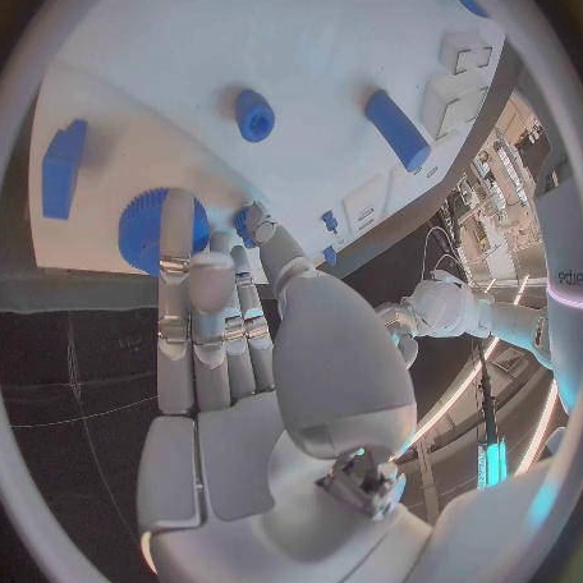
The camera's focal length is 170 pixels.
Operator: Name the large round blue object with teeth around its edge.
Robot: A gear.
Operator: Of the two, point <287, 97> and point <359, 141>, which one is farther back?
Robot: point <359, 141>
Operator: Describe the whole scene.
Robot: A grey and white robotic hand reaches toward a white board holding blue parts, including toothed wheels, cylinders and an angular block. Another robotic hand is visible to the right. Light strips and cluttered equipment can be seen in the background.
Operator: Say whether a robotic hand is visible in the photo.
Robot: Yes, it is.
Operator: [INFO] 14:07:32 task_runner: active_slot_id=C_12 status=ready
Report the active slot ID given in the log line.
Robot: The active slot ID is C_12.
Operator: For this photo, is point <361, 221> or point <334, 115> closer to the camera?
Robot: point <334, 115>
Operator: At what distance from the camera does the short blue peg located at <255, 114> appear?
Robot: 0.050 meters
